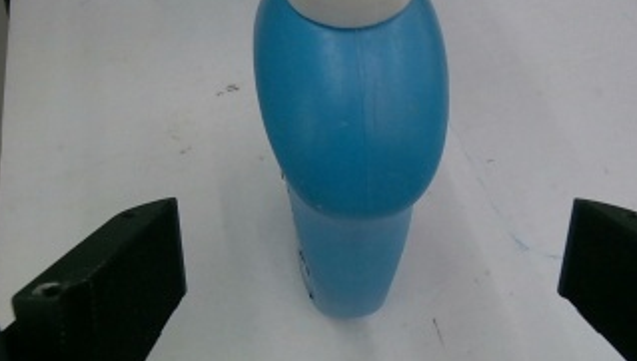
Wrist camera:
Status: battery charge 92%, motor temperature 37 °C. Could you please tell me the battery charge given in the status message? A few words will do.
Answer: 92% battery charge
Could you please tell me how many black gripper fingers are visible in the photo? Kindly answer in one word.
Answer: Two
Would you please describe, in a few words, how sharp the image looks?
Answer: Slightly soft and grainy
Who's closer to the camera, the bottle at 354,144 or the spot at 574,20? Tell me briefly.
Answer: The bottle at 354,144, by the look of it.
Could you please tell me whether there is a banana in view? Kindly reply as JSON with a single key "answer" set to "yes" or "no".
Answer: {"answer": "no"}
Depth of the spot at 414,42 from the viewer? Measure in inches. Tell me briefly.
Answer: Roughly 4.1 in.
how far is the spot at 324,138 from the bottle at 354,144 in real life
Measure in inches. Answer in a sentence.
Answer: I'd say 0.3 in.
